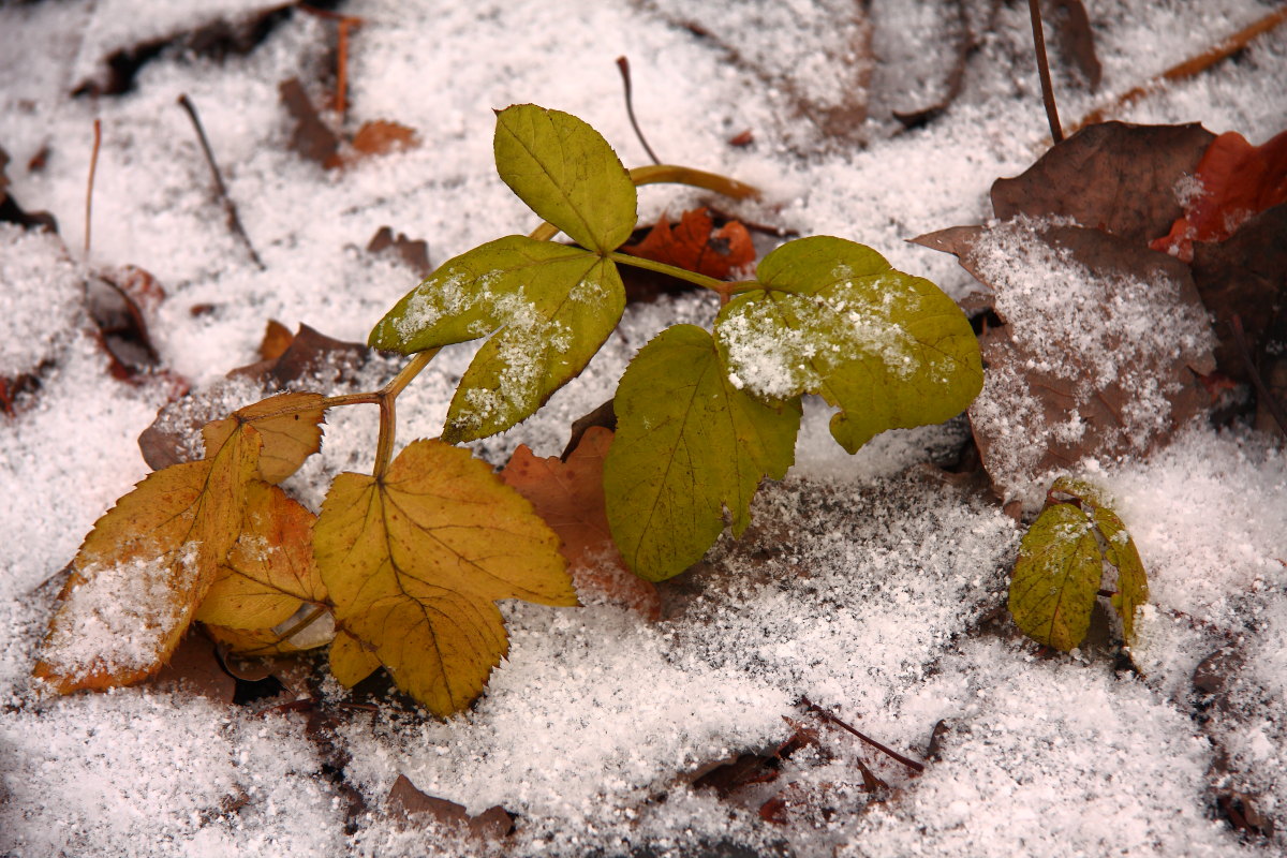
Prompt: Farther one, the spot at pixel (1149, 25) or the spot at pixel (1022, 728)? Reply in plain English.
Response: The spot at pixel (1149, 25).

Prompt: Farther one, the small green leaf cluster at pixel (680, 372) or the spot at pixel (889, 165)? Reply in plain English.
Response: The spot at pixel (889, 165).

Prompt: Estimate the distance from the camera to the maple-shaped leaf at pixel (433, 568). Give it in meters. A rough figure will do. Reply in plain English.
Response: Close to 0.26 metres.

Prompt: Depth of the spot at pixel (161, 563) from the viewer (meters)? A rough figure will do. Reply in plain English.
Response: It's 0.28 metres away.

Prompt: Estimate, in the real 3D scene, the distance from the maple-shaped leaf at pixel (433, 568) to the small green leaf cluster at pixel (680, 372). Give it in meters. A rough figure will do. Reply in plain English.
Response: About 0.08 metres.

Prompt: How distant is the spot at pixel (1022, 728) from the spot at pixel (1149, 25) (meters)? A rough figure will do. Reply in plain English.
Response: Around 0.26 metres.

